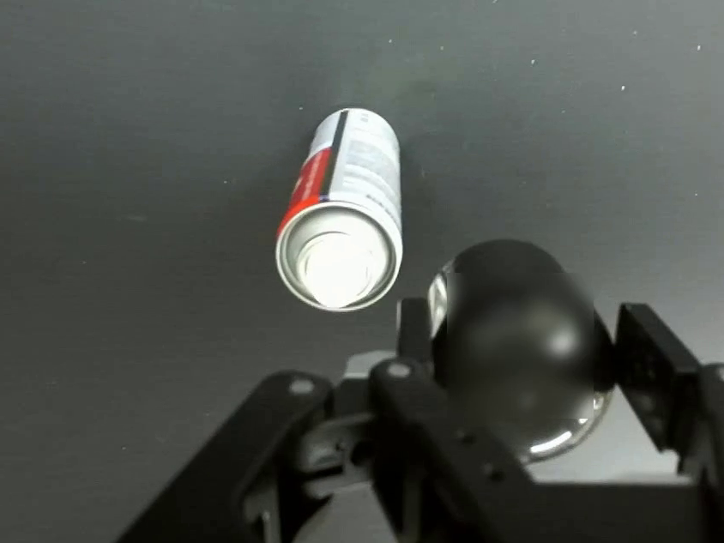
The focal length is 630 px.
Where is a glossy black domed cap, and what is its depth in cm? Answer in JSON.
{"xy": [521, 327], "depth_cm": 16.0}
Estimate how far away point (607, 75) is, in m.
0.37
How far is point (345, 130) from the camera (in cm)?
33.2
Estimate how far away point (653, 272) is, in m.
0.44
